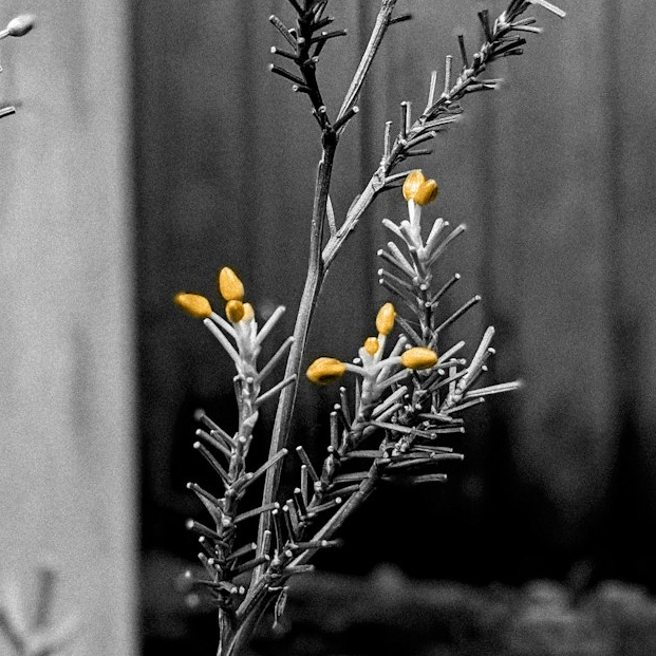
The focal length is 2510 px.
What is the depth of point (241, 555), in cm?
36.7
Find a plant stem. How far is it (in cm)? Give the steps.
Position in the image: (297, 342)
Opposite edges: (260, 575), (331, 128)
Apparent size = √((331 - 260)² + (575 - 128)²) = 453 px
Real size ≈ 6.6 cm
Depth = focal length · real size / apparent size = 2510 · 6.6 / 453 = 36.6 cm
